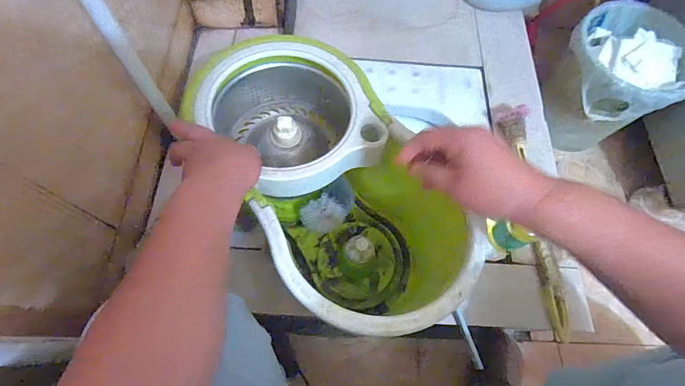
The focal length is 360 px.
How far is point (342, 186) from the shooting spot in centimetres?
61.0

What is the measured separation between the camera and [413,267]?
632 millimetres

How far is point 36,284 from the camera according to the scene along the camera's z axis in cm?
40.6

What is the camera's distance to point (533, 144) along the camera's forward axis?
0.728 metres

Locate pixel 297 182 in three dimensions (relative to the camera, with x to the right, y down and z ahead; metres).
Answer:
(-0.060, -0.014, 0.475)

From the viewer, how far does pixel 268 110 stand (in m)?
0.609

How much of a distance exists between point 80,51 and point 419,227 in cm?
55.2

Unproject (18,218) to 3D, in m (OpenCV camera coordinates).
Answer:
(-0.341, 0.027, 0.376)

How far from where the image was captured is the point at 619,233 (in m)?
0.272

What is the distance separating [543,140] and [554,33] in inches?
20.25

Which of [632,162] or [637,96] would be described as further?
[632,162]

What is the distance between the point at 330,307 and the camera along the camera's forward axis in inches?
15.12

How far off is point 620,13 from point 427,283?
74.5cm

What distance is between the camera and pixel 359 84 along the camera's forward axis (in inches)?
19.63

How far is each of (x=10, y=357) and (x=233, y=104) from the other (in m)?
0.399

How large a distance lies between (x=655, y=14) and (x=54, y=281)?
1.186m

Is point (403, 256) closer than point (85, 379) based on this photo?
No

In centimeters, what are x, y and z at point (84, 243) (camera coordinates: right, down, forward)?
(-33.8, 6.6, 47.0)

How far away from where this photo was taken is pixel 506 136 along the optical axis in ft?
2.419

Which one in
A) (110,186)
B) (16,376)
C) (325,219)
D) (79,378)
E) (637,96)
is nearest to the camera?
(79,378)

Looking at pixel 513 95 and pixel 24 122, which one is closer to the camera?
pixel 24 122

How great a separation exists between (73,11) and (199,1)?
39.0 cm

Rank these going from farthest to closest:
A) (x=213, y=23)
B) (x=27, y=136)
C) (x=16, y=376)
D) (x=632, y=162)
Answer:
(x=632, y=162) > (x=213, y=23) > (x=27, y=136) > (x=16, y=376)
